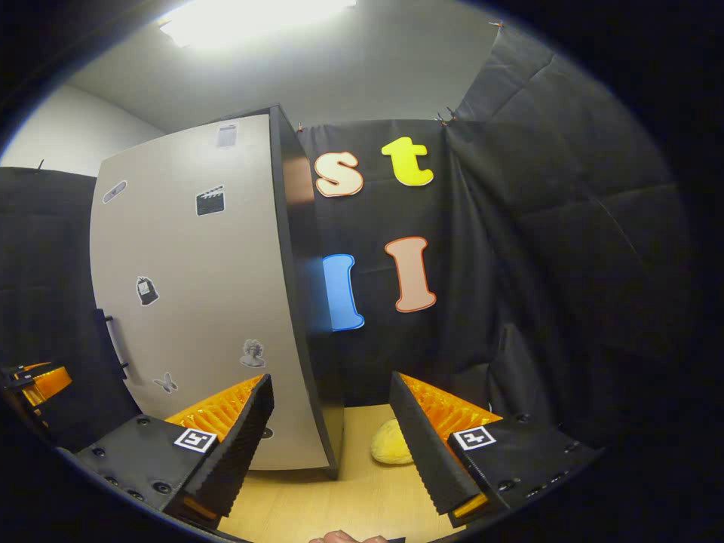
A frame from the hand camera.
how far away is the point at (388,251) from the camera in this shot
Roughly is fine. -> about 911 mm
the camera and the point at (236,260) less than 100 mm apart? -> nope
Which lies at a shorter distance from the camera: the point at (491,406) or the point at (262,266)? -> the point at (262,266)
Say the depth of the point at (523,280). Roughly is fine. -> about 707 mm
So how far away from us is the point at (443,357) in this picture? Roughly is fine. -> about 961 mm
